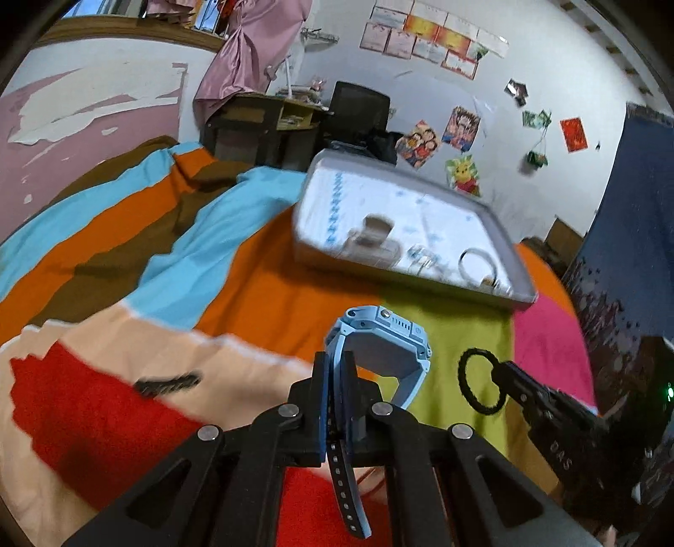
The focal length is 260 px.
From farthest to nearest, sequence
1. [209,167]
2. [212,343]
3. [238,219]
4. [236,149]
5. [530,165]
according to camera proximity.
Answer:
1. [530,165]
2. [236,149]
3. [209,167]
4. [238,219]
5. [212,343]

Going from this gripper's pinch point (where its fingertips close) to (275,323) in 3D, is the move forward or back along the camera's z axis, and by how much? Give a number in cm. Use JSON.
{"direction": "forward", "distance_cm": 11.1}

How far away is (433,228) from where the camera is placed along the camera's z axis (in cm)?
36.8

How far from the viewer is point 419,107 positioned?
1570 millimetres

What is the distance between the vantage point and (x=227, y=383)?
0.192 metres

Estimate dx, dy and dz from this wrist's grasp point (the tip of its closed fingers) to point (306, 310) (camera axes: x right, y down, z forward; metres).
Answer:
(-0.026, -0.018, 0.125)

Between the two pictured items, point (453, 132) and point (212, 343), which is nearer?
point (212, 343)

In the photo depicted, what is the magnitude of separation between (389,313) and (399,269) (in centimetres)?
13.9

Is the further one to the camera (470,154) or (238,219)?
(470,154)

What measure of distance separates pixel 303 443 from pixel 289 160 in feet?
7.496

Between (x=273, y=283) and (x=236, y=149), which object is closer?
(x=273, y=283)

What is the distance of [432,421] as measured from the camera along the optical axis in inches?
8.66

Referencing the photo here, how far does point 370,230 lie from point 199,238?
238 mm

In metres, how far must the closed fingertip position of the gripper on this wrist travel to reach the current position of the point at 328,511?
0.121

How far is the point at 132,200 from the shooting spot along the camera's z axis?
47.6 cm

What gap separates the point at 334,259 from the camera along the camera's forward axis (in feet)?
0.833

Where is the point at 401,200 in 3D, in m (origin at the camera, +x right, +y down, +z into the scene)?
(0.111, -0.151, 0.394)

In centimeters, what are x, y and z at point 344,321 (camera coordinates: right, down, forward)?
(0.6, 1.3, 12.4)

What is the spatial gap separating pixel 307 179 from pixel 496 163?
2.169m

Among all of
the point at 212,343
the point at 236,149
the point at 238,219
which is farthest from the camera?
the point at 236,149

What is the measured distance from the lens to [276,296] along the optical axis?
0.850ft

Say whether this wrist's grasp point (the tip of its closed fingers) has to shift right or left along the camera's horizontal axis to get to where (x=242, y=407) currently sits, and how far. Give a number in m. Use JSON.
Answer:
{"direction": "left", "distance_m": 0.071}

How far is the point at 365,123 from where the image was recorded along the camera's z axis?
1536mm

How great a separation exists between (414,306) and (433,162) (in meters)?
2.011

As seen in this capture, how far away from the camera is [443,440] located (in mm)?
63

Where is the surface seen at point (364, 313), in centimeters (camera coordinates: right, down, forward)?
(1.5, 1.0, 12.4)

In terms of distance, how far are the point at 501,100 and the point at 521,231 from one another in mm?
1232
